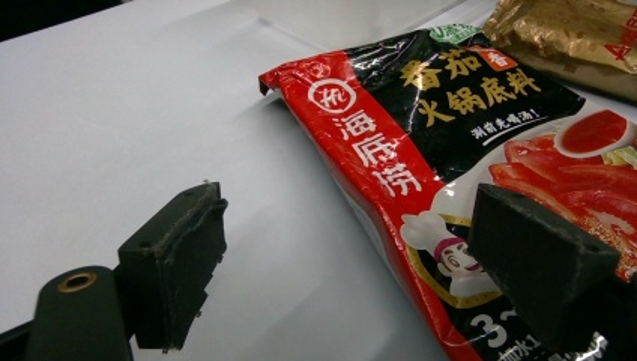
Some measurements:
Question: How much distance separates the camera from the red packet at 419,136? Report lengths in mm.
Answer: 155 mm

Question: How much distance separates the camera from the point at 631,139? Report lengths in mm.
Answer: 140 mm

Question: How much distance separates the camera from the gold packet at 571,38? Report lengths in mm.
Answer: 202 mm

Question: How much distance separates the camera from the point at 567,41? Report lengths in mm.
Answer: 203 mm

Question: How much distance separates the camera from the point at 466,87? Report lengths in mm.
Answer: 173 mm

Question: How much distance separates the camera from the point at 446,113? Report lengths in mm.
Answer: 164 mm

